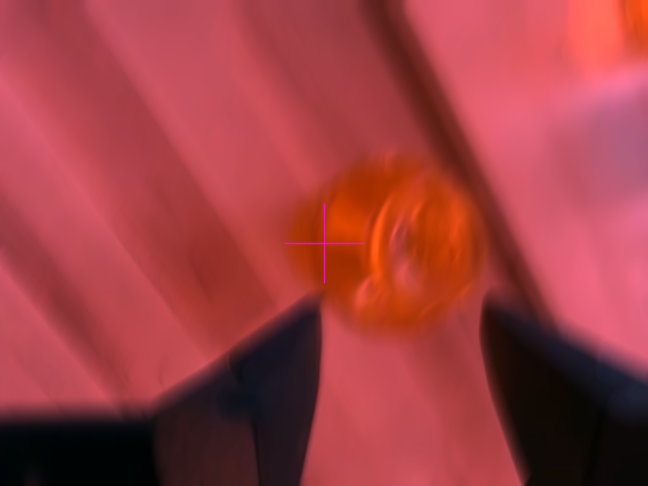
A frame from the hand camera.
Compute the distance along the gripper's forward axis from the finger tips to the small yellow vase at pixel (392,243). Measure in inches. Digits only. 1.8
